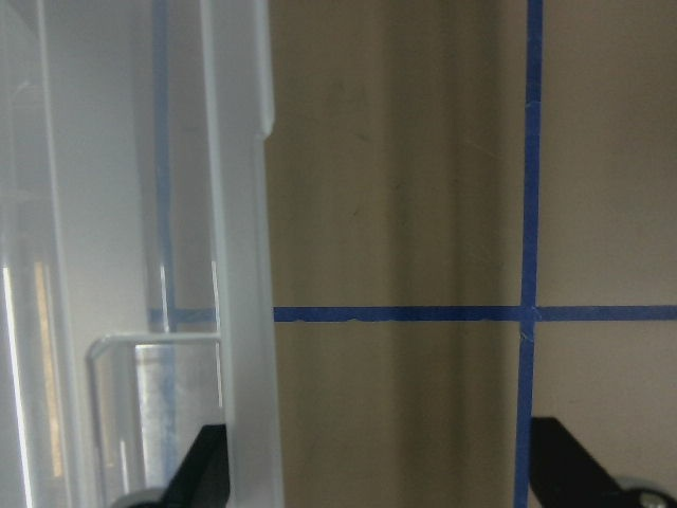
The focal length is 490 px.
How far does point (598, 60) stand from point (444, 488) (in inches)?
11.76

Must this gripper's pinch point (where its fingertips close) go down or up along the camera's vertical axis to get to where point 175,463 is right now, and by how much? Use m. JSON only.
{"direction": "down", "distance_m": 0.068}

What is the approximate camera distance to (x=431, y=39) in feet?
1.02

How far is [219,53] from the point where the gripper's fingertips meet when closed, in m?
0.14

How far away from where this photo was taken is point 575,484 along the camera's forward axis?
0.383ft

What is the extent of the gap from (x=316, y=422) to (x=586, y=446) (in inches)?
7.25

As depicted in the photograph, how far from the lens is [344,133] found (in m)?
0.32

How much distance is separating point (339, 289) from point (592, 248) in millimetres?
169

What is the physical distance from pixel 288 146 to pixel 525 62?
160 mm

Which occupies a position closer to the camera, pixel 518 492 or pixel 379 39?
pixel 379 39

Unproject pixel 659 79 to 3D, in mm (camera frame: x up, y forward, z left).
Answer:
(112, 314, -205)

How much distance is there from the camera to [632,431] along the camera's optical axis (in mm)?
333

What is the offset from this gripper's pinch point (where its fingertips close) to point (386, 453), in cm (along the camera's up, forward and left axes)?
(-7.7, 17.2, -1.9)

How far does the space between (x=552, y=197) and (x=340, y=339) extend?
0.17m

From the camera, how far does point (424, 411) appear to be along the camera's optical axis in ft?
1.08

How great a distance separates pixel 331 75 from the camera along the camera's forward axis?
0.31 metres

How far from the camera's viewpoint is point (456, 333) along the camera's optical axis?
32.6 cm

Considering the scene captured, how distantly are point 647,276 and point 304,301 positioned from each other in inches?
8.98

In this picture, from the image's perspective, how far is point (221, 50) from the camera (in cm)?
17.9

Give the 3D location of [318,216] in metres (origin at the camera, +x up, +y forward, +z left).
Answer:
(0.024, 0.319, 0.014)

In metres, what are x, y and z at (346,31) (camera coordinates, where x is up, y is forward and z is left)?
(0.140, 0.310, -0.004)

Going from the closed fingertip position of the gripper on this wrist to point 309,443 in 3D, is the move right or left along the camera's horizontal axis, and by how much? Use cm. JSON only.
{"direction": "left", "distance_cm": 3.3}

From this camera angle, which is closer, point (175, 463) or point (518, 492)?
point (175, 463)

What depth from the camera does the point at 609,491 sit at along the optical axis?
10.9 centimetres
